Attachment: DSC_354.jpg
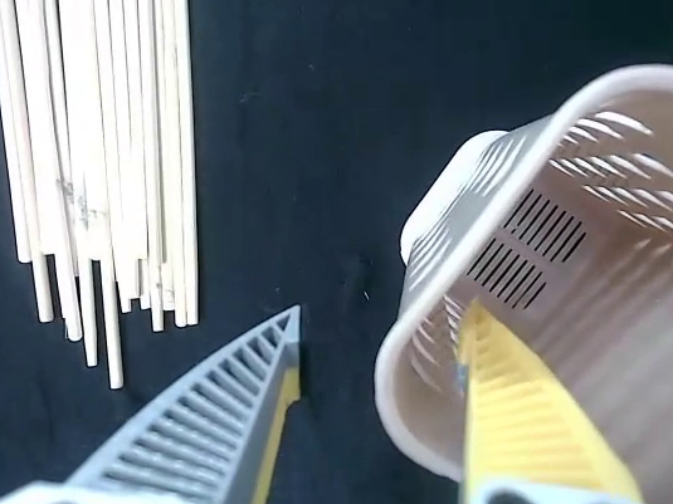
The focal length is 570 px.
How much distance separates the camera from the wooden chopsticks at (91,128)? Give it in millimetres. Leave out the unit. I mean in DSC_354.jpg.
248
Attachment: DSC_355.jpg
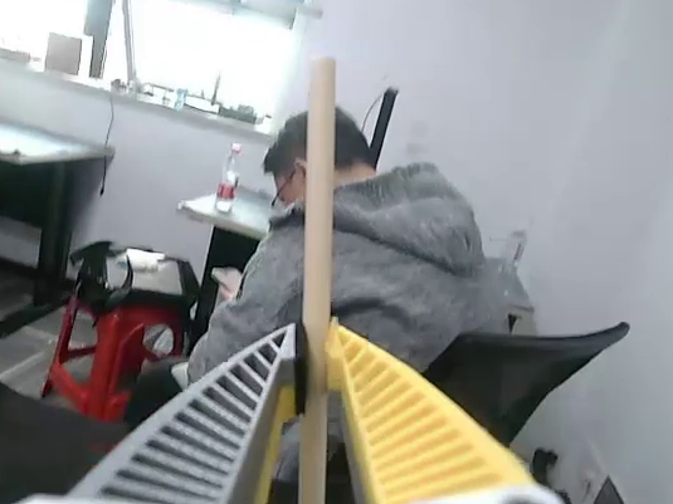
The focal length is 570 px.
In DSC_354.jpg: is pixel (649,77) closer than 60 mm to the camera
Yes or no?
no
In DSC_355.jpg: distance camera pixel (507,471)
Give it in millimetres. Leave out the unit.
85
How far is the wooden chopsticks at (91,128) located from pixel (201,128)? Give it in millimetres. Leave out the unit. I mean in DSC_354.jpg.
48
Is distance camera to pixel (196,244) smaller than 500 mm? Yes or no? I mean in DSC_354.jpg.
yes
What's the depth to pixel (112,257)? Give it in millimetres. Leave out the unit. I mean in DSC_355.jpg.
1595
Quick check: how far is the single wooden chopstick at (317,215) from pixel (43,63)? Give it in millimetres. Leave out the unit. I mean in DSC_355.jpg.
2483
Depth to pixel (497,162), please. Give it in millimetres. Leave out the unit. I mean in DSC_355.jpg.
2015
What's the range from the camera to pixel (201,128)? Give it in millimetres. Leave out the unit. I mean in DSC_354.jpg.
250
